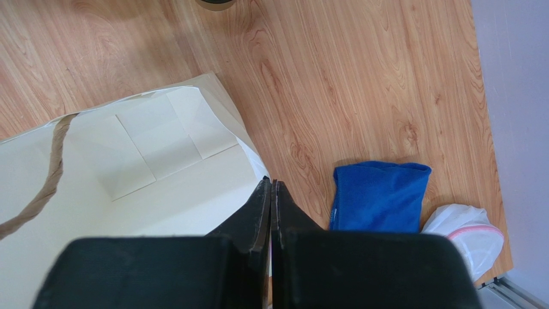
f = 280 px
[request] Depth of the pink seal seen at x=467, y=235 from the viewer? Roughly is fine.
[reply] 455 mm
[request] How far off is the spot at pixel x=515, y=281 from the blue cloth seen at x=380, y=196? Roughly is fine.
[reply] 421 mm
[request] Is the blue cloth seen at x=380, y=196 more remote from the camera than the spot at pixel x=515, y=281?
[reply] nope
[request] The spot at pixel x=148, y=172 is how far from the camera? Roughly is fine.
[reply] 386 mm
